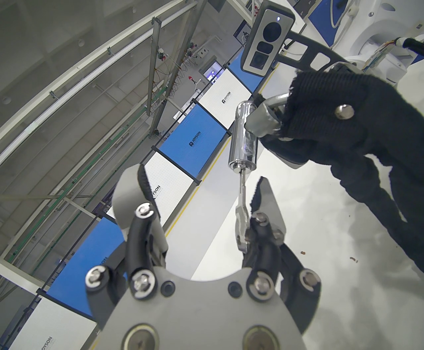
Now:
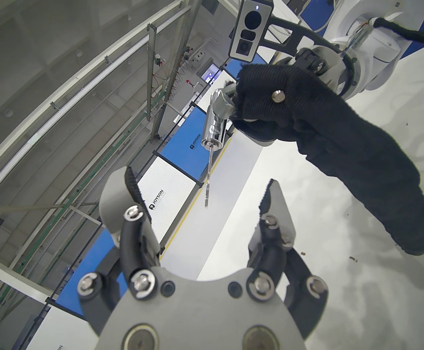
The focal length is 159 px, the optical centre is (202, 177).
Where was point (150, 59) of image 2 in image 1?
[153, 53]
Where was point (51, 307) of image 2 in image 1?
[42, 298]
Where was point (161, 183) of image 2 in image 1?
[159, 179]
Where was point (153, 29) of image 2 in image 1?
[157, 23]
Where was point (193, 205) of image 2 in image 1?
[190, 202]
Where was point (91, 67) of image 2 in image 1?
[93, 58]
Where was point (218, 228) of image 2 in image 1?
[214, 226]
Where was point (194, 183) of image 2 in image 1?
[191, 180]
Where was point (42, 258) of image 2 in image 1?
[34, 248]
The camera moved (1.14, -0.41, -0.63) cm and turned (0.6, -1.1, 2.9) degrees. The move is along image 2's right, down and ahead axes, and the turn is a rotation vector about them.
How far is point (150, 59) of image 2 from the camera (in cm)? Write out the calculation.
Match in image 1: (153, 53)
Lens distortion: too large to triangulate
Depth: about 431.3 cm
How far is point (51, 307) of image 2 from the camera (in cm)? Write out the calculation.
Match in image 1: (42, 298)
Lens distortion: too large to triangulate
Depth: about 207.6 cm
